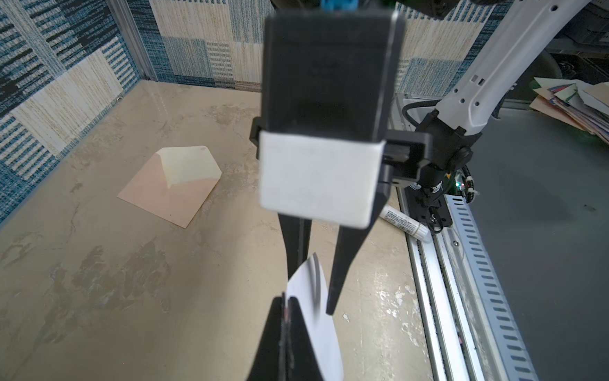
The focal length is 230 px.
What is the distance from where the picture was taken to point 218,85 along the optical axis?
72.4 cm

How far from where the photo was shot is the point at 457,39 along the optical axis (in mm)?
586

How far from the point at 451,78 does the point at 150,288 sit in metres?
0.829

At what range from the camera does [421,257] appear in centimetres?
42.8

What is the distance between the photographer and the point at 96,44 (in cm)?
52.6

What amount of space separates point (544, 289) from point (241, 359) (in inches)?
18.62

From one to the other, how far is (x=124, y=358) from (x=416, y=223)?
476mm

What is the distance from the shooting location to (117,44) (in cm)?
58.2

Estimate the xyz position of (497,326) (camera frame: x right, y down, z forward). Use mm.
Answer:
(274, 180, 370)

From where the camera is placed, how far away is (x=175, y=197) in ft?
1.423

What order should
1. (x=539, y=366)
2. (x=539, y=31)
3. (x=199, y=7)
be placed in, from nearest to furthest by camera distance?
(x=539, y=31) < (x=539, y=366) < (x=199, y=7)

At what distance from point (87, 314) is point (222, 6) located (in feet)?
2.139

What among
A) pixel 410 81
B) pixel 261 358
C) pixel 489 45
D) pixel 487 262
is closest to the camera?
pixel 261 358

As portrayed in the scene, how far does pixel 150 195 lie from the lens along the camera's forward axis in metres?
0.431

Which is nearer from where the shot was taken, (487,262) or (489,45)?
(489,45)

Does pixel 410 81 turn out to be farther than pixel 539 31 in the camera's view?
Yes

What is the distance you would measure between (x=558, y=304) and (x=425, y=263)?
189 millimetres

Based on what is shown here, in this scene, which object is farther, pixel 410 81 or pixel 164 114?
pixel 410 81

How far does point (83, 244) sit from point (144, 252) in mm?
107

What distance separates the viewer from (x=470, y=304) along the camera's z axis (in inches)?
15.13

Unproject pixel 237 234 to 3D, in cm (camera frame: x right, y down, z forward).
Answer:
(-12.0, 7.1, 40.7)

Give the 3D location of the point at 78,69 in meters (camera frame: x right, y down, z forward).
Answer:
(-0.535, -0.268, 0.493)

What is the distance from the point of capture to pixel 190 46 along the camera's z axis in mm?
633
